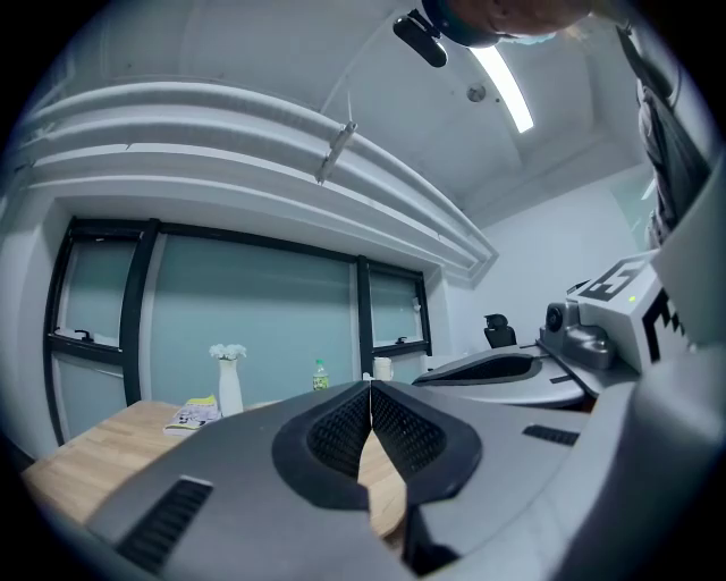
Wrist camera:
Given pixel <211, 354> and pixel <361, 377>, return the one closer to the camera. Pixel <211, 354>.
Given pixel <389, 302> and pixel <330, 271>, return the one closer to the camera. Pixel <330, 271>.
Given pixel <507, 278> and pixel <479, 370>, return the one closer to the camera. Pixel <479, 370>.
